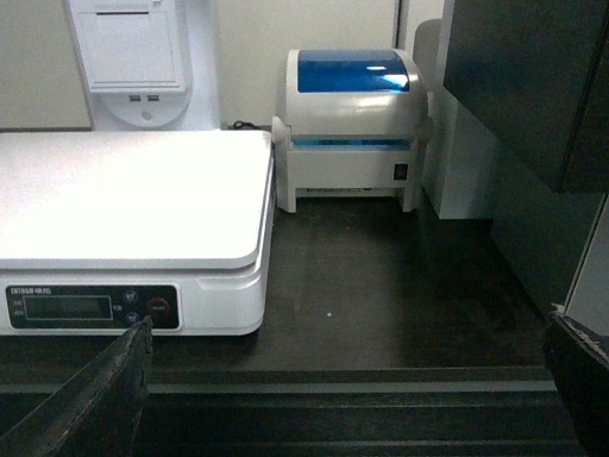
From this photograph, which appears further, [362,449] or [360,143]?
[360,143]

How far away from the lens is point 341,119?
0.531m

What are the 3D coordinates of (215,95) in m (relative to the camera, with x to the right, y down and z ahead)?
(-0.124, -0.185, 0.664)

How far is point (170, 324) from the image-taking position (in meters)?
0.366

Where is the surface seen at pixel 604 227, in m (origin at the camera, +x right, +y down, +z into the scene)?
(0.210, 0.000, 0.336)

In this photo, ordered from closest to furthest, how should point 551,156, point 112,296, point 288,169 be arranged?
point 551,156 → point 112,296 → point 288,169

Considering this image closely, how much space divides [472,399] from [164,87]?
49.7 centimetres

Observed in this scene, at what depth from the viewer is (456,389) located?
391 mm

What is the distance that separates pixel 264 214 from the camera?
0.429 metres

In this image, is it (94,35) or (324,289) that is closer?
(324,289)

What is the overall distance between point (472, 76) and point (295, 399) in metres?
0.312

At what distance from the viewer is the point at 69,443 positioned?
0.231 ft

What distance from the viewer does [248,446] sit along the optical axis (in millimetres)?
403

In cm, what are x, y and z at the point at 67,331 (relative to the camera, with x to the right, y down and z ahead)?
(-18.4, 8.0, 36.7)

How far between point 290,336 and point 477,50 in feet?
0.945

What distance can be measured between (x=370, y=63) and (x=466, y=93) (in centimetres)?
15.4

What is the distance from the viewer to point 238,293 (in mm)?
364

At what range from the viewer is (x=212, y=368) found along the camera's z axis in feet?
1.228

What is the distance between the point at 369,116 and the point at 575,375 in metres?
0.467

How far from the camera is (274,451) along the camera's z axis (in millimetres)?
408

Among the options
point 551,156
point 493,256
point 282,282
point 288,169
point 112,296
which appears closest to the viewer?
point 551,156

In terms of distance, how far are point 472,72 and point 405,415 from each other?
31.1 centimetres

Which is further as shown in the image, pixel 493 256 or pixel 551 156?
pixel 493 256
